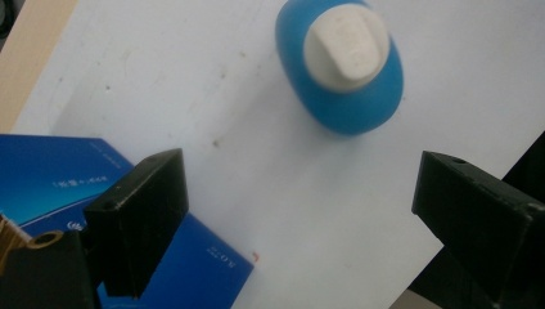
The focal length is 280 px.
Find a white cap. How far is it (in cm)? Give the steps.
Position in the image: (347, 40)
Edges: (317, 18), (374, 75)
Apparent size = sqrt((374 - 317)^2 + (75 - 18)^2) = 81 px
True size ≈ 3.1 cm
Distance = focal length * true size / apparent size = 280 * 3.1 / 81 = 10.7 cm
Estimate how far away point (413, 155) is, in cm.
28.2
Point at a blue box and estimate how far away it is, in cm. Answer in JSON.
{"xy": [59, 170], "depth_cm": 24.3}
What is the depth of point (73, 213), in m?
0.212
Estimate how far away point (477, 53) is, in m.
0.266
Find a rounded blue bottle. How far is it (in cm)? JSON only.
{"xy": [345, 77], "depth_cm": 10.4}
